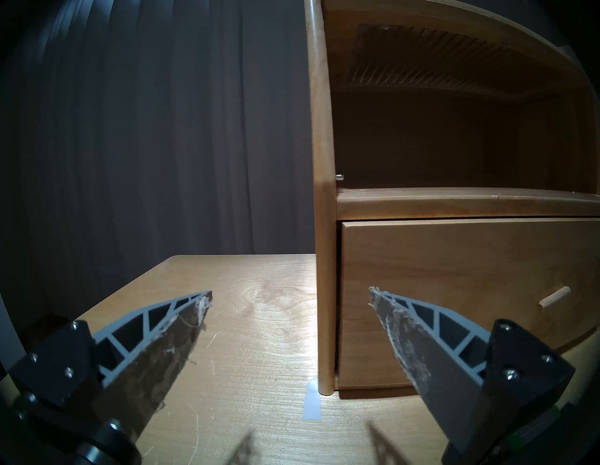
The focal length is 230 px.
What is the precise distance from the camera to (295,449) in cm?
14.0

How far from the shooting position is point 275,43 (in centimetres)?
87.8

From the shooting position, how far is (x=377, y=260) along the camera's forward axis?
146mm

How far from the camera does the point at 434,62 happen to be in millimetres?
237

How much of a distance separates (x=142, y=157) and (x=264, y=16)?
0.853 metres

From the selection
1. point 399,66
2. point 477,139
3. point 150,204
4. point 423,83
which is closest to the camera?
point 399,66

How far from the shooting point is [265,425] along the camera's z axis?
0.161m

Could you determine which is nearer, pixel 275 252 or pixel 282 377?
pixel 282 377

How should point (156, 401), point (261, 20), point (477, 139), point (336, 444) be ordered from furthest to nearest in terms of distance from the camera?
point (261, 20), point (477, 139), point (336, 444), point (156, 401)

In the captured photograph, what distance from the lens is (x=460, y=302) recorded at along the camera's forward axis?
0.490 ft

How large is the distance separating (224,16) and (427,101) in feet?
3.277

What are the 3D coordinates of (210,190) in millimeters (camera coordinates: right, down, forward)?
(-396, -188, 1025)

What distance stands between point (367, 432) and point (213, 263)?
43.1cm

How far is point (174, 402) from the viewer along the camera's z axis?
178 millimetres

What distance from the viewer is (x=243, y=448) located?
140 millimetres

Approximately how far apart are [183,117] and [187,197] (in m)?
0.361

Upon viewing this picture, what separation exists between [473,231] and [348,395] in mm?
166

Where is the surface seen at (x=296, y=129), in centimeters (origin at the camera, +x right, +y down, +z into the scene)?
(0.1, -43.8, 95.7)

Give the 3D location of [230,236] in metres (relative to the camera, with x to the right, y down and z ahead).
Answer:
(-0.314, 0.025, 1.076)

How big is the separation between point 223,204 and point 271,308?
81.2 centimetres

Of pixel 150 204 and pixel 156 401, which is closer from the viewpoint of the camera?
pixel 156 401

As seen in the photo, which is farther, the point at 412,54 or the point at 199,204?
the point at 199,204

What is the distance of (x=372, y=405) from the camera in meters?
0.171
